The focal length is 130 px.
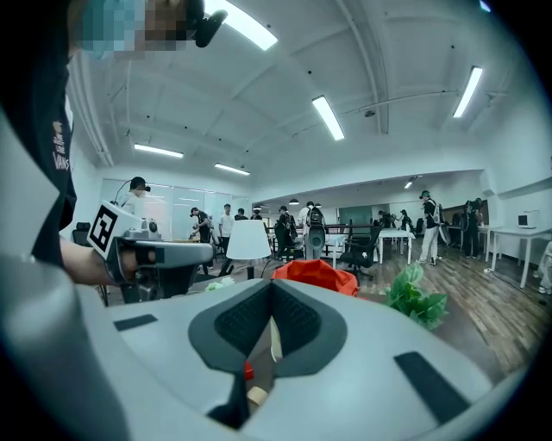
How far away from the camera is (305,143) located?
12.360ft

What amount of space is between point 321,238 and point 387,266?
192.5cm

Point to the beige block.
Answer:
[257,395]

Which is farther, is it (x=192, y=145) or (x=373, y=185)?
(x=373, y=185)

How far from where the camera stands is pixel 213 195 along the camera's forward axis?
15.005 ft

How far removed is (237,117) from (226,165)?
1462 mm

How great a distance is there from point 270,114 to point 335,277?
3.67 metres

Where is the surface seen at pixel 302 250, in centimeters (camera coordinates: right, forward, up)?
(61.8, 283.1, -75.1)

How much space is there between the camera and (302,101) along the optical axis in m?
2.28

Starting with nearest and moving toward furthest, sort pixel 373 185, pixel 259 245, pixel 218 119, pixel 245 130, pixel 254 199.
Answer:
pixel 259 245
pixel 218 119
pixel 245 130
pixel 373 185
pixel 254 199

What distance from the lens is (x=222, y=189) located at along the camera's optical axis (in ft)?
15.93

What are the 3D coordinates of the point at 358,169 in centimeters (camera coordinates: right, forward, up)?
(230.6, 310.5, 131.8)

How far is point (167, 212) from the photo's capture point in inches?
134.14

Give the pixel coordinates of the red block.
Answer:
(248, 371)

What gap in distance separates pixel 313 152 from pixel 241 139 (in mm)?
2326

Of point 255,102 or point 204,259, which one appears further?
point 255,102

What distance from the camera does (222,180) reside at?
4.84 meters

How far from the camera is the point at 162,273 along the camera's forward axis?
0.413 feet

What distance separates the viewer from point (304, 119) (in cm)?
282.9
